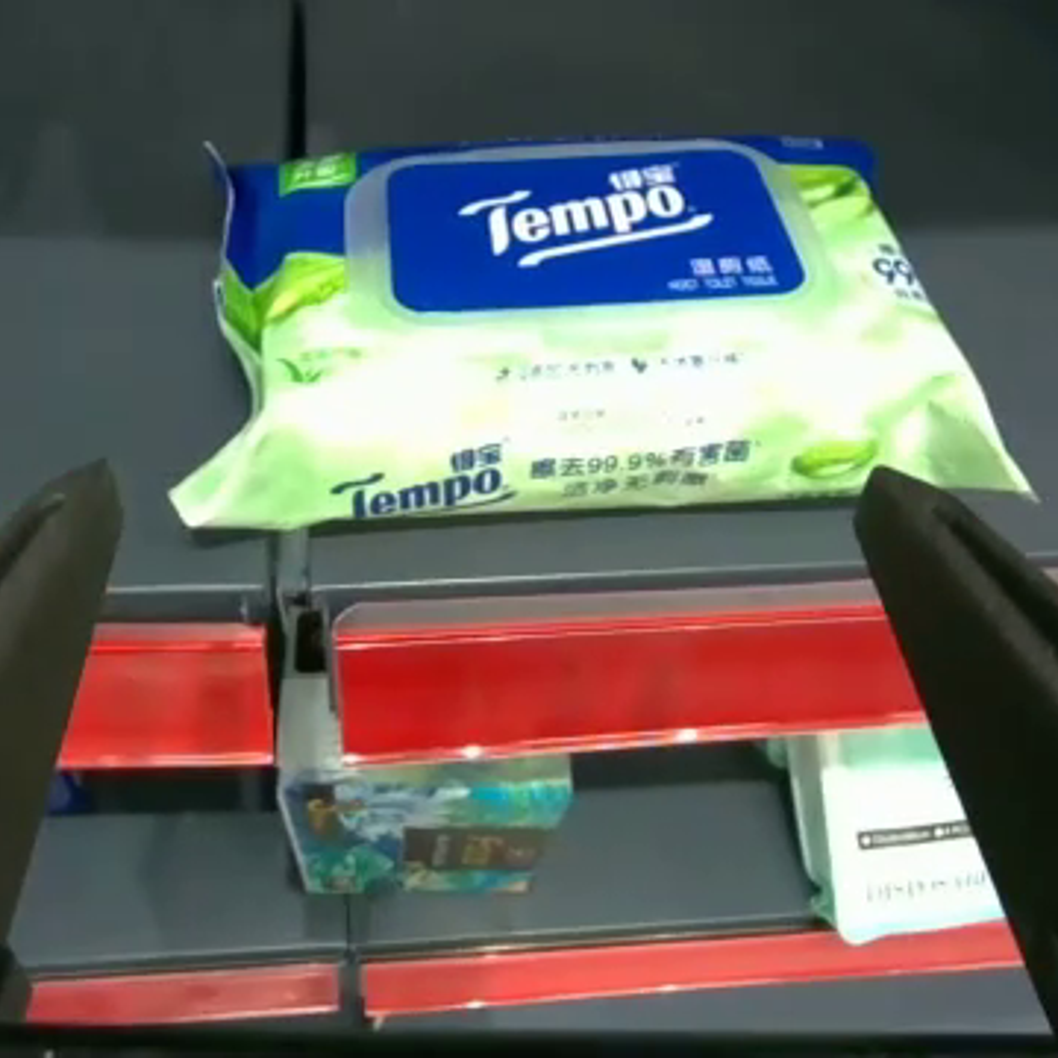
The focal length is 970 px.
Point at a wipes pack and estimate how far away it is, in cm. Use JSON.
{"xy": [548, 324], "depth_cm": 21.9}
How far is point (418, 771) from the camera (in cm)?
42.9
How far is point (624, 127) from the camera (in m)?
0.34
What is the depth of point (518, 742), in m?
0.25
